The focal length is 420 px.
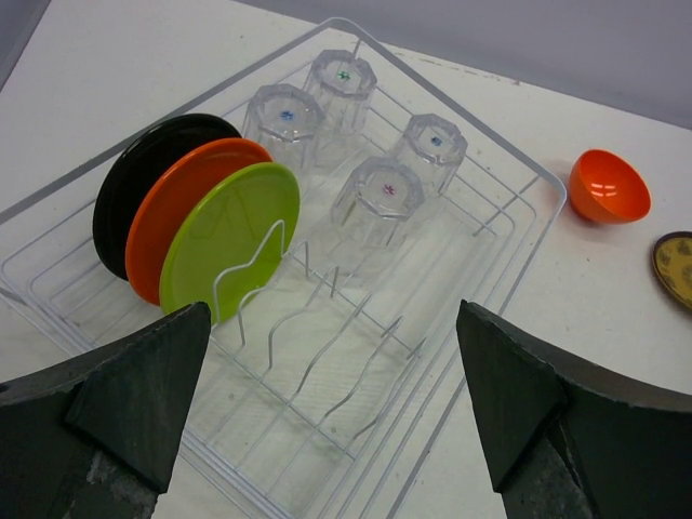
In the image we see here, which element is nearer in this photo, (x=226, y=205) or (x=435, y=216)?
(x=226, y=205)

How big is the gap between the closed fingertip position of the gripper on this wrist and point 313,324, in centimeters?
26.1

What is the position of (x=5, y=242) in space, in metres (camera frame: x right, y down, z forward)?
(-0.301, -0.017, 0.362)

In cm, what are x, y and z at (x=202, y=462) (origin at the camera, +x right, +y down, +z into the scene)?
(-11.8, 15.7, 33.0)

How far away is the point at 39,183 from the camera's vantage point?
1.291ft

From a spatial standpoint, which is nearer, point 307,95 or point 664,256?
point 307,95

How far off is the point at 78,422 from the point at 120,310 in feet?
1.05

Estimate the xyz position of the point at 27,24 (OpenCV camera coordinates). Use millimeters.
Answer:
(-371, -272, 477)

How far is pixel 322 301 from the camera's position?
420mm

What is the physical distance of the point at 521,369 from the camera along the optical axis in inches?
3.68

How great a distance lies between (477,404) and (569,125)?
683mm

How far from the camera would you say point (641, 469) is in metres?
0.06

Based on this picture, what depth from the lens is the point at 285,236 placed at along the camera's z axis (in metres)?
0.39

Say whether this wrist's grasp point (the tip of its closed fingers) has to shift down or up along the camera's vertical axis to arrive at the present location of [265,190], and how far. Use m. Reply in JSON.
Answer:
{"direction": "up", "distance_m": 0.080}

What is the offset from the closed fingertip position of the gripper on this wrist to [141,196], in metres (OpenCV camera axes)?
(-0.136, -0.070, 0.137)

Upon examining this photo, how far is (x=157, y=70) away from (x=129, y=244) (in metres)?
0.31

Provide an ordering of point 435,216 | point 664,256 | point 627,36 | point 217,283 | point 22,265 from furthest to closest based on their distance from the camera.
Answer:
point 627,36, point 664,256, point 435,216, point 22,265, point 217,283

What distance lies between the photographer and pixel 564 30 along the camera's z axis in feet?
2.08

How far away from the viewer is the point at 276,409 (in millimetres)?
362

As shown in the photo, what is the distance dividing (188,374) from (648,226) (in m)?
0.70

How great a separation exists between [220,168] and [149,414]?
23.4 centimetres

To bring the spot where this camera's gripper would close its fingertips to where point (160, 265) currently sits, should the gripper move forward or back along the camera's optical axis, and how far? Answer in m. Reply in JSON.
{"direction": "forward", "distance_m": 0.150}

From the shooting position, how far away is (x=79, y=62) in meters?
0.47

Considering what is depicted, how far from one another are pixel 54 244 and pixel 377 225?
28.9cm

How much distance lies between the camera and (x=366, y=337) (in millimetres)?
415

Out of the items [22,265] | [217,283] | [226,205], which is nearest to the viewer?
[226,205]

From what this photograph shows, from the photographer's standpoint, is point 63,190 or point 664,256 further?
point 664,256
